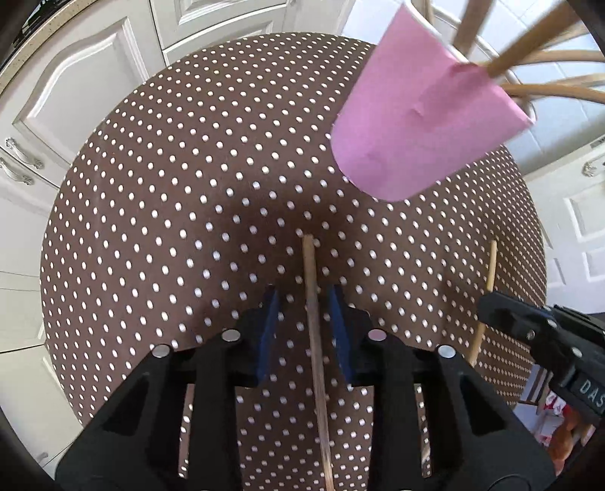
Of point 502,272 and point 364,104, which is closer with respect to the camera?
point 364,104

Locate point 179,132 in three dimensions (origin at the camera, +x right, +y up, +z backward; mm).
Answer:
(-88, 73, -137)

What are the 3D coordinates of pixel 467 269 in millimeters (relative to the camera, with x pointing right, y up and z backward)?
(138, -29, -160)

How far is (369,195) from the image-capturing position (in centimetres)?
15.3

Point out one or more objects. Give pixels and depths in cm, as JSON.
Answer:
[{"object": "chopstick", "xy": [314, 321], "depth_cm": 12.8}, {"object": "round dotted table", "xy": [189, 196], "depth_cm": 13.1}, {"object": "pink cup", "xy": [420, 125], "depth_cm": 8.2}]

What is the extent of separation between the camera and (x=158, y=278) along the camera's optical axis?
11.8 cm

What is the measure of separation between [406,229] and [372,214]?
1.12 inches

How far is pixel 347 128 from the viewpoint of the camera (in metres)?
0.120

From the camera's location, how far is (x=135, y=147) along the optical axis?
0.128 meters

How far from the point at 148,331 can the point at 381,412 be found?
0.132 metres

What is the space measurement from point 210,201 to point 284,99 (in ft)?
0.315

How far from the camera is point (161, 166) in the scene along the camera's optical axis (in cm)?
13.0

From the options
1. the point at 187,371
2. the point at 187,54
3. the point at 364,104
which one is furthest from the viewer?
the point at 187,54

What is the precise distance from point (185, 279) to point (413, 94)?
0.145m

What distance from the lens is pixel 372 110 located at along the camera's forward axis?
0.093m

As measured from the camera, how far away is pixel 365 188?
14.8 cm

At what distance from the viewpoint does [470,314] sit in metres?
0.154

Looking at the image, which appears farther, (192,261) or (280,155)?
(280,155)
